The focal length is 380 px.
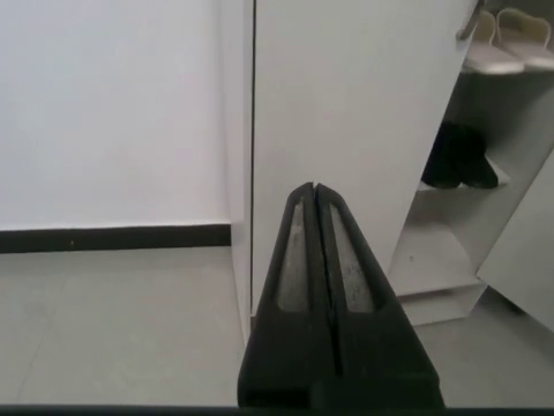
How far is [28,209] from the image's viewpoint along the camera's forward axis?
0.683m

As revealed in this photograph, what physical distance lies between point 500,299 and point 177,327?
621 millimetres

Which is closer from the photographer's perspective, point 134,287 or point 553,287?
point 553,287

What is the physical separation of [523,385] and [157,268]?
682 millimetres

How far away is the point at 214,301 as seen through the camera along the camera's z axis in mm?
687

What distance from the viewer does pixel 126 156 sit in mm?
638

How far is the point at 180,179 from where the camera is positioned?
0.679m

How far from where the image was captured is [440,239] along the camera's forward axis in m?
0.690

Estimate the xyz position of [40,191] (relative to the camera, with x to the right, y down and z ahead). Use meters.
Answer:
(-0.413, -0.029, 0.662)

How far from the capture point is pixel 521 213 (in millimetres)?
533

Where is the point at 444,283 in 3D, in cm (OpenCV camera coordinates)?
(27.9, 12.6, 62.0)

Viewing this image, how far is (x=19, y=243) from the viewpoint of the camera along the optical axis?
2.348 feet

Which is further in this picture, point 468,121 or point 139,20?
point 468,121

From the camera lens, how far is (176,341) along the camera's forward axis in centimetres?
63.2

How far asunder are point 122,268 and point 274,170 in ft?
1.573

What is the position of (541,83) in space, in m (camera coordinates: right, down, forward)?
(0.355, -0.166, 0.496)

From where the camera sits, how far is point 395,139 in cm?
39.1

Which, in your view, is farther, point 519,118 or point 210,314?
point 210,314

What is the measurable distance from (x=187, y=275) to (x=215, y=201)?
15.1cm

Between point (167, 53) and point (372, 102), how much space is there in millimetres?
332

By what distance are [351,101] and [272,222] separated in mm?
153
